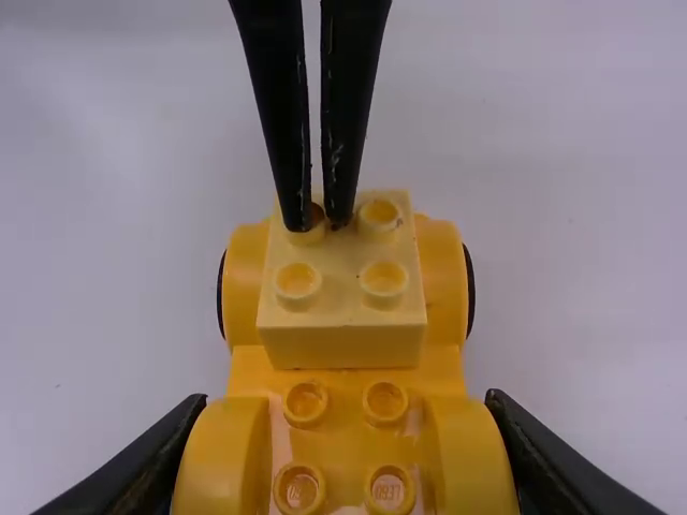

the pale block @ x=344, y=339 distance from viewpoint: 8.1 cm
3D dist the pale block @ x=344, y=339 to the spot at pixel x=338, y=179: 3.0 cm
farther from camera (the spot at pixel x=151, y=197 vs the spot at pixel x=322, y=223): the spot at pixel x=151, y=197
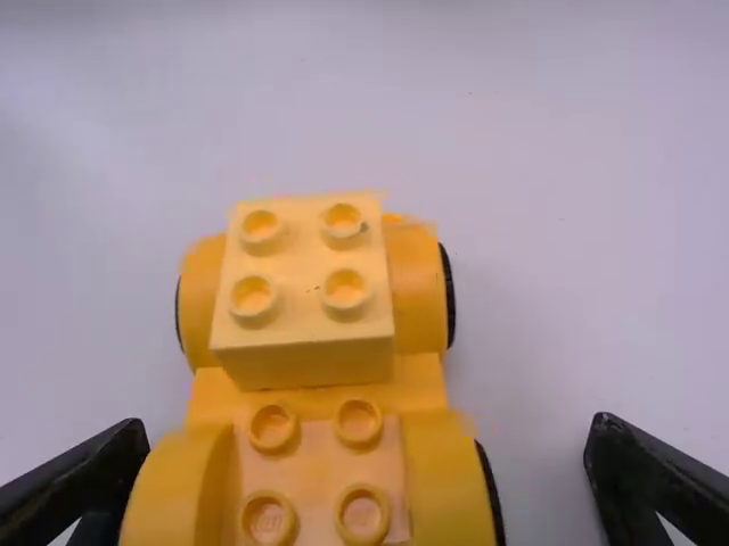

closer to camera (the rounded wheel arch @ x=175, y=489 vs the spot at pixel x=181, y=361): the rounded wheel arch @ x=175, y=489
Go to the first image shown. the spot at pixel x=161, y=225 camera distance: 14.9 cm
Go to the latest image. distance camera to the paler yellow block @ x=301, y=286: 8.2 cm
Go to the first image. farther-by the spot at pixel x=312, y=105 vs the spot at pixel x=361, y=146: 12.0 cm
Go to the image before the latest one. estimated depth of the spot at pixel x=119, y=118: 19.2 cm
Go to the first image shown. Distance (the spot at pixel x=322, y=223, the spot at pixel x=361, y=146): 2.1 cm
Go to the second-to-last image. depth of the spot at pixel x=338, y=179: 7.8 cm
